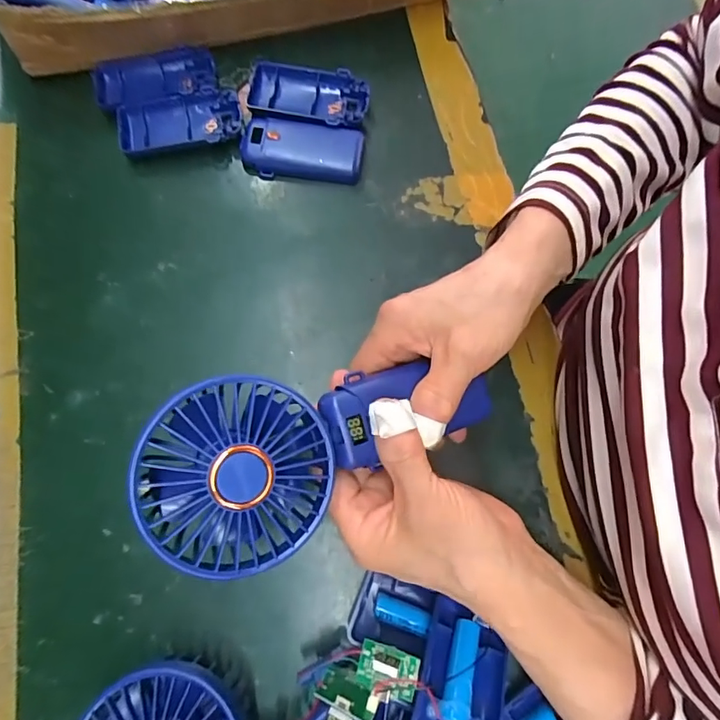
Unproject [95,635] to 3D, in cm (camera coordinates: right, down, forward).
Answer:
(-15.8, 16.4, 28.0)

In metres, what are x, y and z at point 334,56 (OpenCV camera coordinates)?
(-0.022, -0.260, 0.401)

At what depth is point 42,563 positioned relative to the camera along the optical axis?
0.290 m

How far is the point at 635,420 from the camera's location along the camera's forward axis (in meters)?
0.213

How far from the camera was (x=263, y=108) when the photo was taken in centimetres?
37.0

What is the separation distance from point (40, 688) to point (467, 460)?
28.5cm

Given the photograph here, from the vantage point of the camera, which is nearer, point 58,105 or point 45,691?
point 45,691

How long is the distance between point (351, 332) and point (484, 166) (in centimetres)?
17.5

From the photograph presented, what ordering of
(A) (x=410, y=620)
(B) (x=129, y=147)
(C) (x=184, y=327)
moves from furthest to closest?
(B) (x=129, y=147), (C) (x=184, y=327), (A) (x=410, y=620)

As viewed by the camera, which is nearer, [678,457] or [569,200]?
[678,457]

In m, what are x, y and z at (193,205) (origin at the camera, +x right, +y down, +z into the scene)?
(-0.128, -0.119, 0.360)

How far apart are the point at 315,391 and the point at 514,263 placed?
15.3 cm

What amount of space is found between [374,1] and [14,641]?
20.97 inches

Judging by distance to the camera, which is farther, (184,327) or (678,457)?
(184,327)

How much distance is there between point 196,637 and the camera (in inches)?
11.04

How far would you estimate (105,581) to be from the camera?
29.1 centimetres

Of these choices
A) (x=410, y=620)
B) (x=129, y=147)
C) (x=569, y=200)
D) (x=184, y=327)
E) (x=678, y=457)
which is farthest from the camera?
(x=129, y=147)

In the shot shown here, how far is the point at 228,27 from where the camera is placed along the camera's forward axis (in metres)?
0.384

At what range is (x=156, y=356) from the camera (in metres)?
0.329

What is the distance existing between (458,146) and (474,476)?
0.257 m

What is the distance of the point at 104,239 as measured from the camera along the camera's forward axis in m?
0.355

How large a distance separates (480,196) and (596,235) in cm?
12.0

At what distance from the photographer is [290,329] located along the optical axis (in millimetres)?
335
